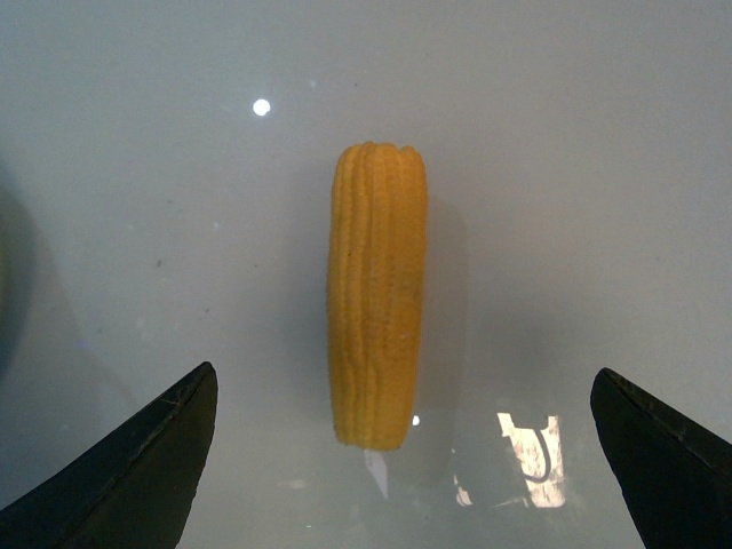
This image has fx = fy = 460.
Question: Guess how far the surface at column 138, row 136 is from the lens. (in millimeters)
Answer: That's 315 mm.

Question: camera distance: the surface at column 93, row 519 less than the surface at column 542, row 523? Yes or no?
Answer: yes

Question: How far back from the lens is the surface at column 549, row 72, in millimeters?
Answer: 269 mm from the camera.

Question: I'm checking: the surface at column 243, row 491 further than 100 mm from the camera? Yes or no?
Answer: yes

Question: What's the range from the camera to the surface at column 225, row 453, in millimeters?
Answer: Roughly 269 mm.

